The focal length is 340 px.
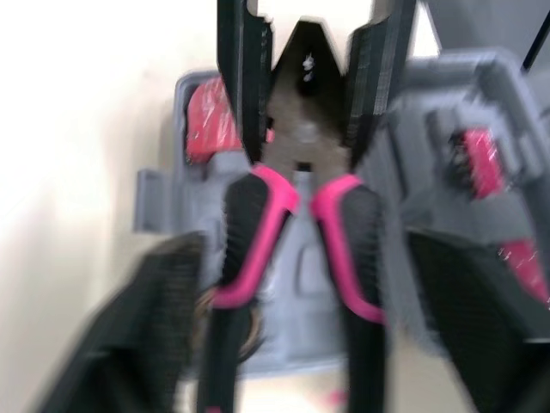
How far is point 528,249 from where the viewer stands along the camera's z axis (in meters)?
0.192

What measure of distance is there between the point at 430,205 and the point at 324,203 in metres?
0.141

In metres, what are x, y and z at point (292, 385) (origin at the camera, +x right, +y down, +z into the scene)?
(0.008, 0.097, 0.184)

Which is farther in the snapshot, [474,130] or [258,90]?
[474,130]

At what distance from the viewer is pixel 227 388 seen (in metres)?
0.081

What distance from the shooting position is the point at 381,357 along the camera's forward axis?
0.080 m

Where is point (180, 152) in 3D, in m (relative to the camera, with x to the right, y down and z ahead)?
(-0.062, -0.035, 0.212)

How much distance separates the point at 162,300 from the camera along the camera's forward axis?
0.069m

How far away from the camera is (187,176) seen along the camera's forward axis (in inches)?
8.31

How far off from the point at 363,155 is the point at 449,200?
0.134 metres

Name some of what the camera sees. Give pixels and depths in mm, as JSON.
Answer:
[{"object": "pink handles", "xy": [258, 215], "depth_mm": 95}]

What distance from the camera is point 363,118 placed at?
0.098m

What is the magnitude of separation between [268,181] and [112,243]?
0.151 meters

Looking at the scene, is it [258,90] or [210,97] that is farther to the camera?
[210,97]

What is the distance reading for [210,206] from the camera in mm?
206

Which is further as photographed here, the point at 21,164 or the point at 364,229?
the point at 21,164

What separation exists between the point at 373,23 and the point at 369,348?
85 millimetres

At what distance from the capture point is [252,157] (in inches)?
4.21
